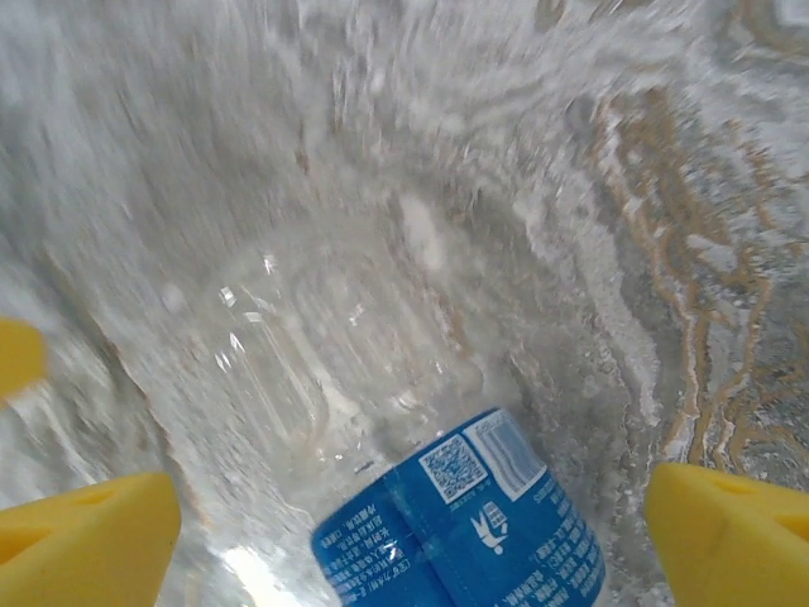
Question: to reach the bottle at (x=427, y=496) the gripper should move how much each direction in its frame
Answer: right: 4mm, down: 19mm, forward: 17mm

